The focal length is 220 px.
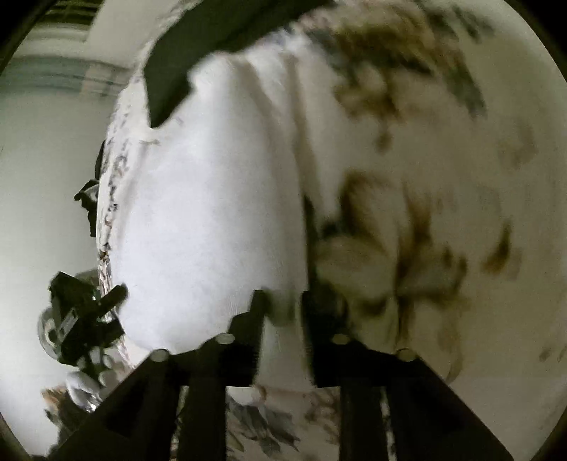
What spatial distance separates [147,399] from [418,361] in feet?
0.27

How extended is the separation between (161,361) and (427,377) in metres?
0.08

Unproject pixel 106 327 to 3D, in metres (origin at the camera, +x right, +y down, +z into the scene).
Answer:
(-0.253, 0.123, 0.221)

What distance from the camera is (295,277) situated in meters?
0.11

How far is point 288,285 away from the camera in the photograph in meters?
0.11

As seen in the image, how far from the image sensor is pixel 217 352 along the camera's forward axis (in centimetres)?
6.2

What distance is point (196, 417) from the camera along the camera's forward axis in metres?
0.04

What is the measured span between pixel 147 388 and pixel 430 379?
0.08 m

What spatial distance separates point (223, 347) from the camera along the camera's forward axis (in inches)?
2.55

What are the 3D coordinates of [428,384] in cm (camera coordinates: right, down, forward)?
(4.4, 4.3, 4.5)

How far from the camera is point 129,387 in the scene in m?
0.04

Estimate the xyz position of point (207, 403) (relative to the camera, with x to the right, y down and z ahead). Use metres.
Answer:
(-0.019, 0.041, 0.042)

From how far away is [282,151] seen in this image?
11.1 centimetres

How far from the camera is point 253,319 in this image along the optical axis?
0.285ft

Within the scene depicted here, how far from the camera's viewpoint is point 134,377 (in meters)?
0.05
